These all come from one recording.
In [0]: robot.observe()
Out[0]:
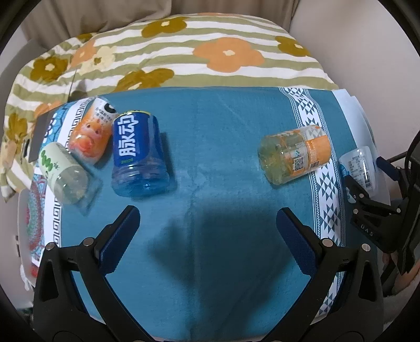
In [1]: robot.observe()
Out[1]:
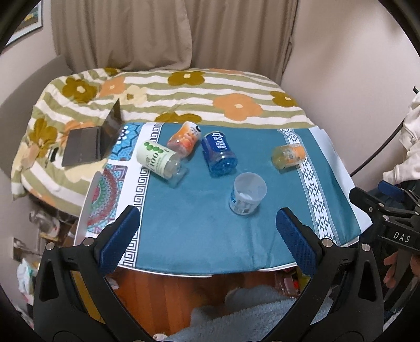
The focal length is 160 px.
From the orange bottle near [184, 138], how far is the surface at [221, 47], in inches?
49 inches

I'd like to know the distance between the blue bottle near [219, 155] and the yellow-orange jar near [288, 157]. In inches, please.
7 inches

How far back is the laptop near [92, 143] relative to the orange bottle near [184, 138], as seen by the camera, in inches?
11 inches

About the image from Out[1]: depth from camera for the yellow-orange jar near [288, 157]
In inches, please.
14 inches

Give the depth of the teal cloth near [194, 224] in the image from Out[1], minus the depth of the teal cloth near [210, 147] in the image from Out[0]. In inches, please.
3 inches

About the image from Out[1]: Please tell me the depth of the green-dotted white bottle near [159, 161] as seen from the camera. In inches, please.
13 inches

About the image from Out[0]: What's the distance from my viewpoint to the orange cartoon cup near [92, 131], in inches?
7 inches

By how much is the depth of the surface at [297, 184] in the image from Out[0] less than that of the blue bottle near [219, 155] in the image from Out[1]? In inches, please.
6 inches

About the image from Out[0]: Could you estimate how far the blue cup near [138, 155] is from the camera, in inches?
6 inches

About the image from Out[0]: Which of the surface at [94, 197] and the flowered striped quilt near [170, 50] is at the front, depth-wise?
the surface at [94, 197]

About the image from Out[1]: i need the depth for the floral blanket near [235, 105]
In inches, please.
35 inches

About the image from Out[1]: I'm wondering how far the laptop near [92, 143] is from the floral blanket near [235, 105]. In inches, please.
32 inches

